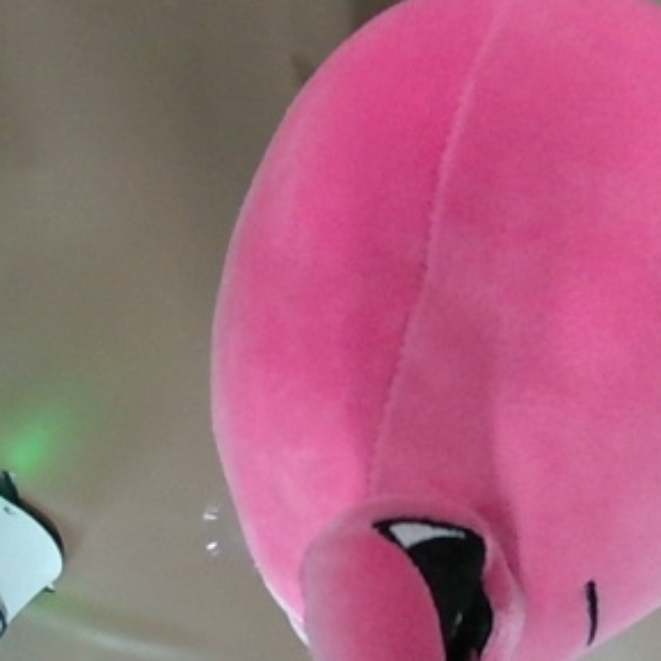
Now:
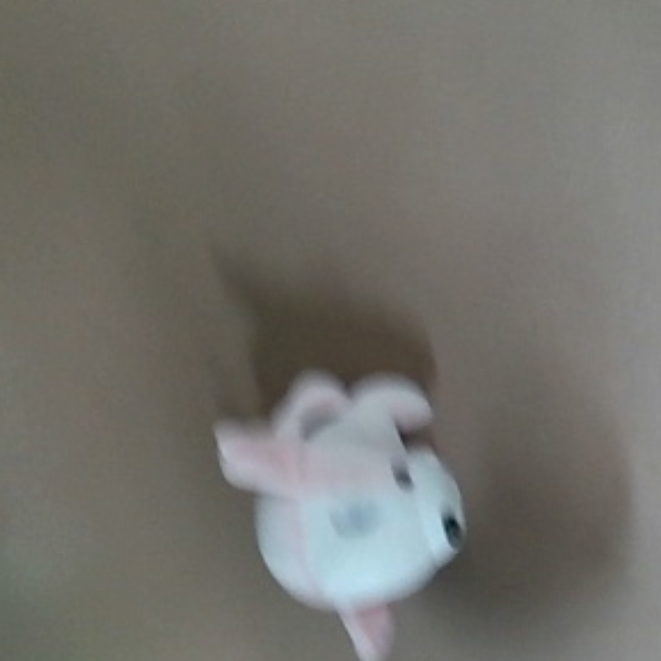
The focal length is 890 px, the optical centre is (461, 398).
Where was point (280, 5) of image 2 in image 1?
out of view
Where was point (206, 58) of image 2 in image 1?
out of view
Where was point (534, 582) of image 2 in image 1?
hidden
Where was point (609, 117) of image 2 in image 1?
out of view
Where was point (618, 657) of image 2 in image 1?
hidden
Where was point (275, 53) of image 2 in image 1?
out of view
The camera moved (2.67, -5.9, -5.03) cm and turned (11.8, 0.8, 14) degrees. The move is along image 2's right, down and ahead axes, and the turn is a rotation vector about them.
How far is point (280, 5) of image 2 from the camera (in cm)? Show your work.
Match in image 1: out of view, so can't triangulate
Estimated depth ≈ 48.1 cm
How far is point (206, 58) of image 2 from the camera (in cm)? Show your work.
Match in image 1: out of view, so can't triangulate
Estimated depth ≈ 49.7 cm
